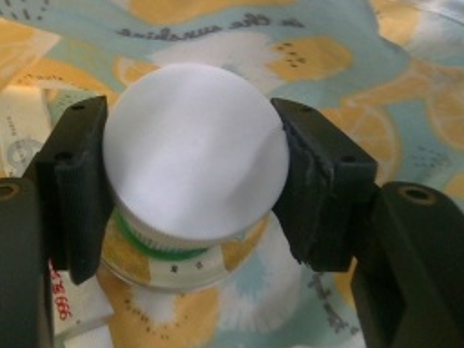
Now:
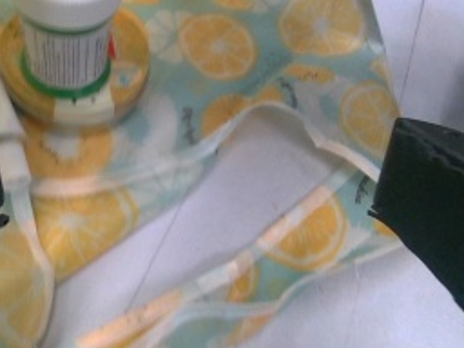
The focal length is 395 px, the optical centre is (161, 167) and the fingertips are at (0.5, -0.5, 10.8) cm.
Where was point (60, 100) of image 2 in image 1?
[158, 262]
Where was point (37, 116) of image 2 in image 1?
[128, 278]
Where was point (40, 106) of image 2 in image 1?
[133, 264]
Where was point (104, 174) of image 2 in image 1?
out of view
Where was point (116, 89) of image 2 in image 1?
[230, 245]
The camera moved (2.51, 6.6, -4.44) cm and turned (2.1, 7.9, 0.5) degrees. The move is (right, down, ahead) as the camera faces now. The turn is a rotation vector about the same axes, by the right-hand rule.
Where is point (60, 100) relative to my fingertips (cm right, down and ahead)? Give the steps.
Match in image 1: (158, 262)
Lens distortion: small
Corrected for the turn = (158, 262) rotated by (-2.1, -7.9, -0.5) degrees = (104, 279)
Parallax in y = 279 - 100 = 179 px
Pixels from centre = 279 - 167 = 112 px
Depth = (focal length * move down - pixels from centre * move ahead) / parallax = (395 * 6.6 - 112 * (-4.44)) / 179 = (2607 - (-497.28)) / 179 = 3104.28 / 179 = 17.3 cm
Right of the camera = (x - centre x) * depth / focal length = (60 - 161) * 17.3 / 395 = -4.4 cm
Down from the camera = (y - centre y) * depth / focal length = (100 - 167) * 17.3 / 395 = -2.9 cm
From the fingertips = (right, down, depth) - fingertips = (-4.4, -2.9, 17.3) - (0.5, -0.5, 10.8) = (-4.9, -2.4, 6.5) cm
Between the fingers? no
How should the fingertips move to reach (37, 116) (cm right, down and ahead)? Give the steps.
Match in image 1: (128, 278)
Lens distortion: small
Corrected for the turn = (128, 278) rotated by (-2.1, -7.9, -0.5) degrees = (73, 297)
Parallax in y = 297 - 116 = 181 px
Pixels from centre = 297 - 167 = 130 px
Depth = (focal length * move down - pixels from centre * move ahead) / parallax = (395 * 6.6 - 130 * (-4.44)) / 181 = (2607 - (-577.2)) / 181 = 3184.2 / 181 = 17.6 cm
Right of the camera = (x - centre x) * depth / focal length = (37 - 161) * 17.6 / 395 = -5.5 cm
Down from the camera = (y - centre y) * depth / focal length = (116 - 167) * 17.6 / 395 = -2.3 cm
From the fingertips = (right, down, depth) - fingertips = (-5.5, -2.3, 17.6) - (0.5, -0.5, 10.8) = (-6.0, -1.8, 6.8) cm
Between the fingers? no
